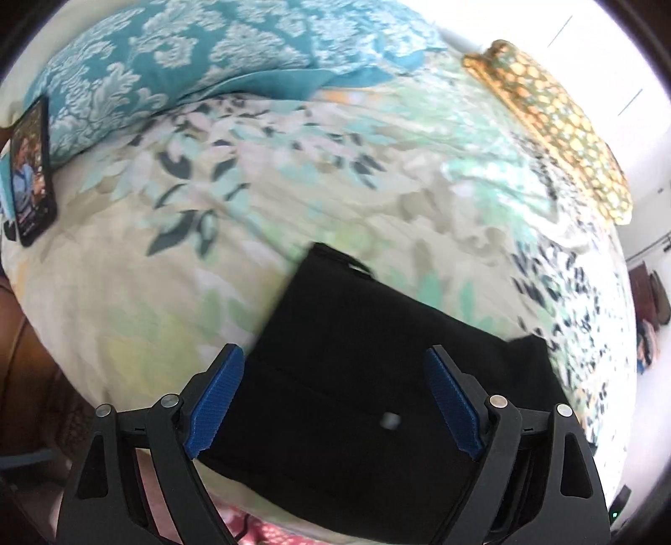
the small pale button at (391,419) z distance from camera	16.7 cm
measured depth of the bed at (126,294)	15.6 cm
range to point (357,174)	28.1 cm
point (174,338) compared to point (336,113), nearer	Point (174,338)
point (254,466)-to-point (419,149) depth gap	21.1 cm
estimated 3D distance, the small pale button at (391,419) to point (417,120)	45.0 cm
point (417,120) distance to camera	37.8 cm
